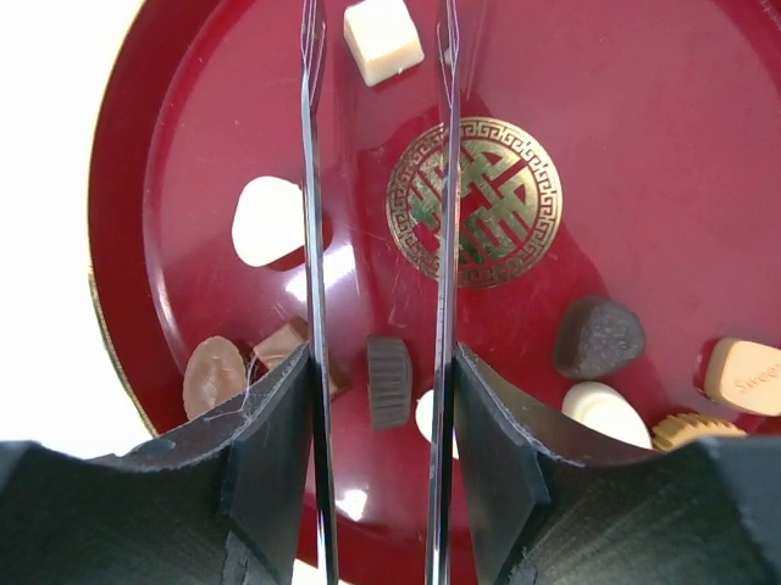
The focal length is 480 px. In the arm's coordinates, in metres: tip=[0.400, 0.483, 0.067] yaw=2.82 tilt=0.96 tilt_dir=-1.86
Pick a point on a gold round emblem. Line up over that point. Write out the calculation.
Gold round emblem: pixel (510, 188)
Going straight down, the gripper lands at: (386, 357)
Offset right in the picture ≈ 0.051 m
Offset up in the picture ≈ 0.066 m
Picture right, in the arm's axes = (cos(yaw), sin(yaw)) = (cos(2.82), sin(2.82)) = (-0.949, 0.316)
Picture up, in the arm's axes = (-sin(yaw), cos(yaw)) = (-0.316, -0.949)
Move = offset right · picture right + offset up · picture up = 0.051 · (-0.949, 0.316) + 0.066 · (-0.316, -0.949) = (-0.069, -0.047) m
New position = tip + move = (0.400, 0.483) + (-0.069, -0.047) = (0.331, 0.436) m
Distance to move = √((-0.069)² + (-0.047)²) = 0.083 m
Lined up already (within 0.02 m)? 0.083 ≥ 0.02, so no
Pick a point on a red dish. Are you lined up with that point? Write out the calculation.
Red dish: pixel (647, 102)
Going straight down, the gripper lands at: (386, 357)
Offset right in the picture ≈ 0.106 m
Offset up in the picture ≈ 0.100 m
Picture right, in the arm's axes = (cos(yaw), sin(yaw)) = (cos(2.82), sin(2.82)) = (-0.949, 0.316)
Picture up, in the arm's axes = (-sin(yaw), cos(yaw)) = (-0.316, -0.949)
Move = offset right · picture right + offset up · picture up = 0.106 · (-0.949, 0.316) + 0.100 · (-0.316, -0.949) = (-0.132, -0.061) m
New position = tip + move = (0.400, 0.483) + (-0.132, -0.061) = (0.268, 0.422) m
Distance to move = √((-0.132)² + (-0.061)²) = 0.145 m
Lined up (within 0.02 m)? 0.145 ≥ 0.02, so no
